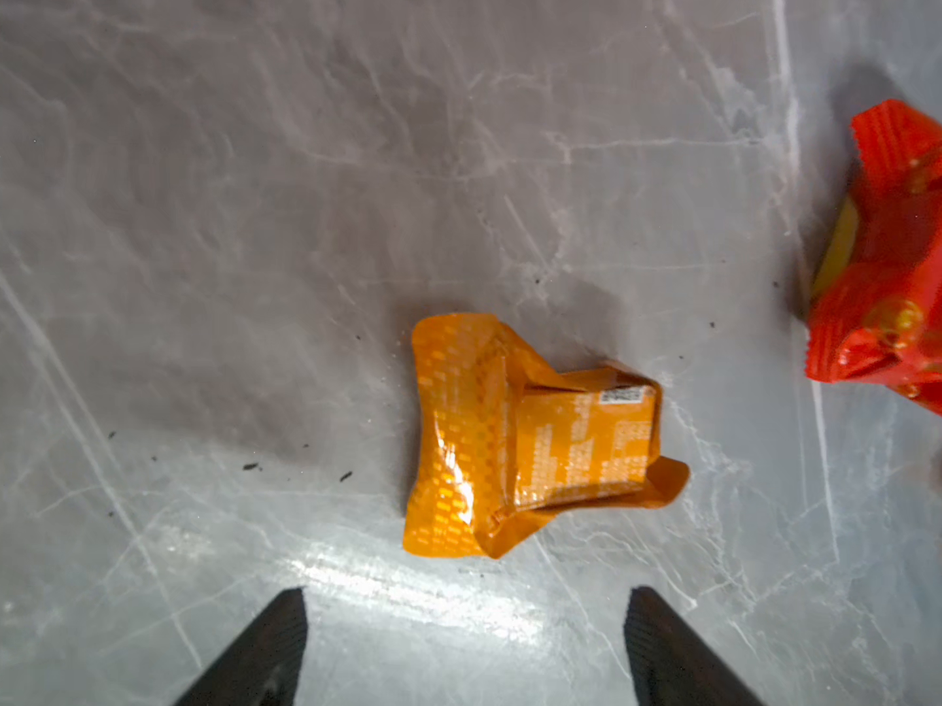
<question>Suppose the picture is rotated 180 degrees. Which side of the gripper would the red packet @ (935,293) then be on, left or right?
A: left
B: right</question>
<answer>A</answer>
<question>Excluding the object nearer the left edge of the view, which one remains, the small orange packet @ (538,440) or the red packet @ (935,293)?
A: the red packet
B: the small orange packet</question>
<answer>A</answer>
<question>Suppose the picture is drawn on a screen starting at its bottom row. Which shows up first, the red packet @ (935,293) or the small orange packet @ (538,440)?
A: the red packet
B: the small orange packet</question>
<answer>B</answer>
